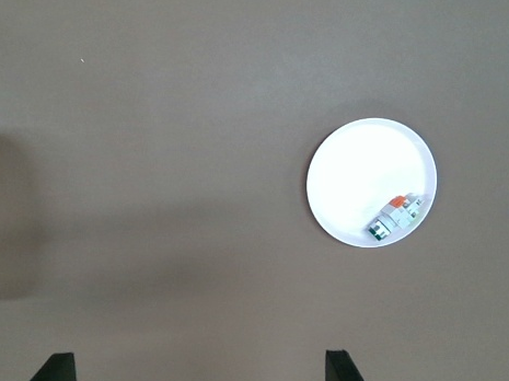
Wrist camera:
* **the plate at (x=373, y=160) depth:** 0.61 m
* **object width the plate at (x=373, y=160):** 0.18 m
